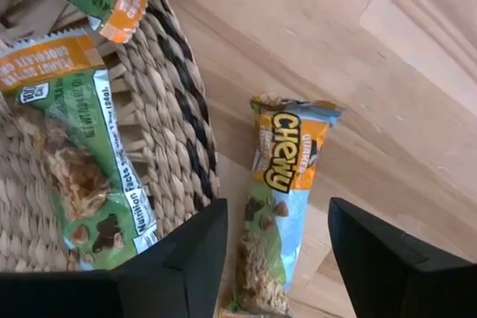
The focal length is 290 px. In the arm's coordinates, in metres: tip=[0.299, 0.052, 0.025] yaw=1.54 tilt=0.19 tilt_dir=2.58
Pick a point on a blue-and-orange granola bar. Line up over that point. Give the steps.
Blue-and-orange granola bar: pixel (277, 189)
Spot straight below the gripper: (265, 188)
Error right in the picture ~ 0.006 m
Error up in the picture ~ 0.000 m
Picture right, in the arm's axes = (cos(yaw), sin(yaw)) = (cos(1.54), sin(1.54)) = (0.031, 1.000)
Picture up, in the arm's axes = (-sin(yaw), cos(yaw)) = (-1.000, 0.031)
Move = error right * picture right + error up * picture up = 0.006 * (0.031, 1.000) + 0.000 * (-1.000, 0.031) = (0.000, 0.006) m
Goal = tip + move = (0.299, 0.052) + (0.000, 0.006) = (0.299, 0.058) m
Length of the move = sqrt(0.000**2 + 0.006**2) = 0.006 m
Lined up already (within 0.02 m)? 0.006 < 0.02, so yes
